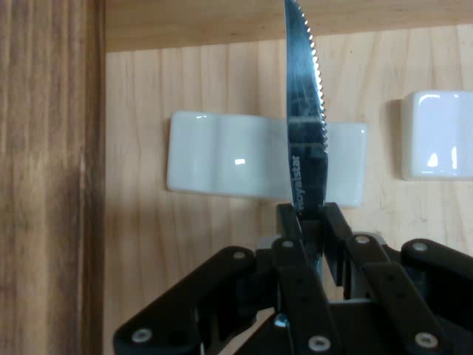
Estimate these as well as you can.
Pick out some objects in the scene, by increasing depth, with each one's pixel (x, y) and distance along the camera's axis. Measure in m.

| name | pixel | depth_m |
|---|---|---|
| white ceramic chopstick rest | [437, 130] | 0.222 |
| white ceramic chopstick rest | [220, 154] | 0.234 |

